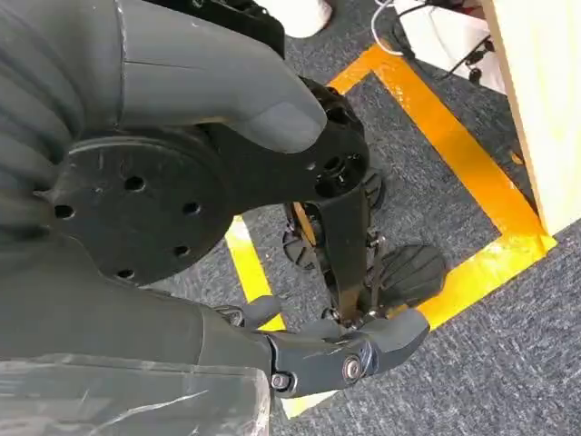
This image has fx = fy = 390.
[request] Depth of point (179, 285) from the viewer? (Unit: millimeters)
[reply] About 837mm
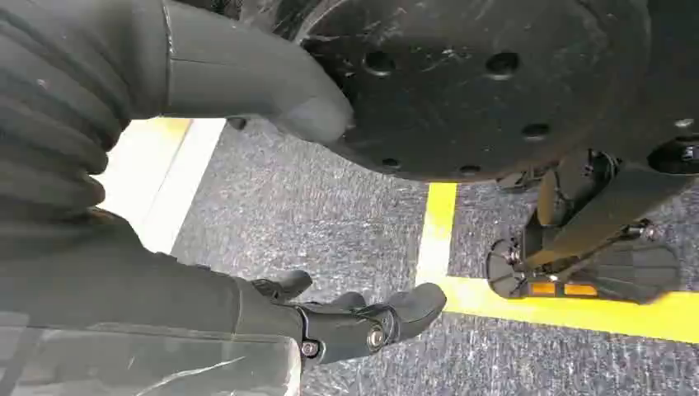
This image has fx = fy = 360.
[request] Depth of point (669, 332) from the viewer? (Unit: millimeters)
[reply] About 406mm
